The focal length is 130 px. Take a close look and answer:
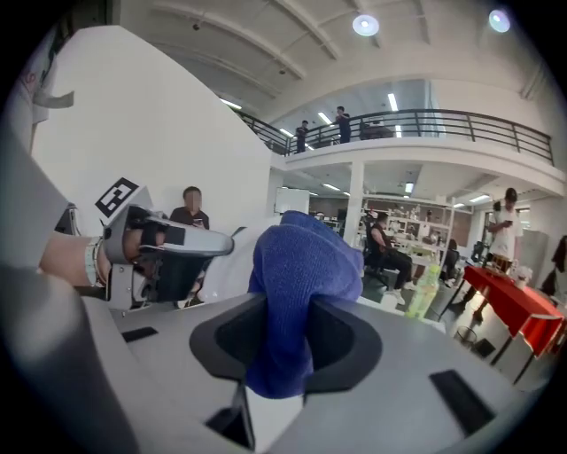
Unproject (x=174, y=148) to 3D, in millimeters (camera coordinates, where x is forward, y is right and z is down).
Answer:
(1127, -1287, -902)

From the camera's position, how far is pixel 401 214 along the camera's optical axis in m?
2.26

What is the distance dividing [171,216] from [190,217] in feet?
0.71

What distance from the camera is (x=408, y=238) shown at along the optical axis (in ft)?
7.20

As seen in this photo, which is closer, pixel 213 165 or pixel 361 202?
pixel 213 165

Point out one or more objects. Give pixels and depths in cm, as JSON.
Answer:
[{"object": "bunched cloth", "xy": [298, 292], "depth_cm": 8.2}]

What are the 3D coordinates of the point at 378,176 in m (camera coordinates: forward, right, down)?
(3.477, 2.829, -1.572)

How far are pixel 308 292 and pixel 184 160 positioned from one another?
1886mm

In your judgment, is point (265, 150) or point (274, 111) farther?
point (274, 111)

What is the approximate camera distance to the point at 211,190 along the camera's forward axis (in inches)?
62.07

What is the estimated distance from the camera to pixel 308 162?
11.967ft

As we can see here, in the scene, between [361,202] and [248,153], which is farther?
[361,202]

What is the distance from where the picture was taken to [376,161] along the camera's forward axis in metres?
2.48

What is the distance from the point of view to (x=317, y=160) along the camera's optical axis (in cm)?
342.5

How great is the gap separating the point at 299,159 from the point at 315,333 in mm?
4307

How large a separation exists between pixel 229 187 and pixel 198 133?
838mm

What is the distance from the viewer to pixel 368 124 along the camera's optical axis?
106.26 inches

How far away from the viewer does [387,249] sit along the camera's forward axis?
5.321 feet
